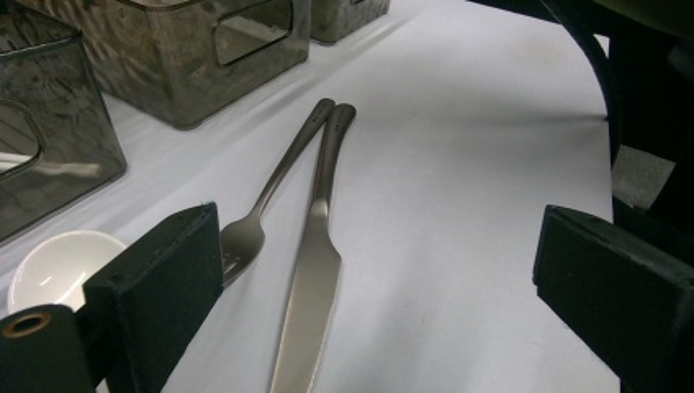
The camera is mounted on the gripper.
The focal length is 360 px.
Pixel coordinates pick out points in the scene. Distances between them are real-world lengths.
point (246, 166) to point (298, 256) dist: 7.5 cm
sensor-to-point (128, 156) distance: 21.2 cm
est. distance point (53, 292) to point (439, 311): 15.9 cm
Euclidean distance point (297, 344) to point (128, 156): 15.4 cm
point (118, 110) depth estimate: 24.1 cm
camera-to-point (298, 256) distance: 17.5 cm
